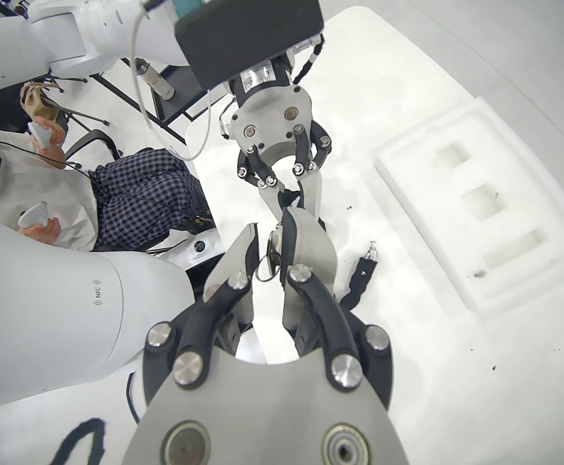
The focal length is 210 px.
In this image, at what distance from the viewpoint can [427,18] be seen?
0.958m

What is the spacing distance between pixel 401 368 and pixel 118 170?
3.379 feet

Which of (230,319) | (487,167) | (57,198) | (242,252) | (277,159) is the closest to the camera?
(230,319)

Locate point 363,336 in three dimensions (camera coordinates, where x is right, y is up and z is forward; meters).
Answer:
(0.030, -0.038, 0.069)

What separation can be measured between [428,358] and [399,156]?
1.140 feet

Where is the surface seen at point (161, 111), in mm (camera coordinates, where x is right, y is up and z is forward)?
(-551, 555, 1016)

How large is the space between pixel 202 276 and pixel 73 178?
0.574 m

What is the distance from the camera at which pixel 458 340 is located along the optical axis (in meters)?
0.316

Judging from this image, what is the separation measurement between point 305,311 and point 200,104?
162.7 cm

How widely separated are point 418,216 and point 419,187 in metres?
0.050

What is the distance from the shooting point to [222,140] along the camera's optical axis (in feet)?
1.862

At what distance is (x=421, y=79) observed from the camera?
402mm

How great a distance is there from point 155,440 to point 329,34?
0.715 metres

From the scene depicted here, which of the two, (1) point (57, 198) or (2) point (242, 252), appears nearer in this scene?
(2) point (242, 252)

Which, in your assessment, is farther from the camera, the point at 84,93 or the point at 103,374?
the point at 84,93

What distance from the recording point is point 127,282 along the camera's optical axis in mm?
354

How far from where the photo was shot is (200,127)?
605 millimetres

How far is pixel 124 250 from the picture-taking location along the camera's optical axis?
773 mm

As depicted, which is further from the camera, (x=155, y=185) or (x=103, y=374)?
(x=155, y=185)

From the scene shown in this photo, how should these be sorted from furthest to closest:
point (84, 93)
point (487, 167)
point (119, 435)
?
point (84, 93)
point (119, 435)
point (487, 167)

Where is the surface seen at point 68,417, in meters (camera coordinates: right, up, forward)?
(-1.571, -1.494, 1.414)

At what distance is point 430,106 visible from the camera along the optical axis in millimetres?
388

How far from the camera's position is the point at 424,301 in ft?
1.132
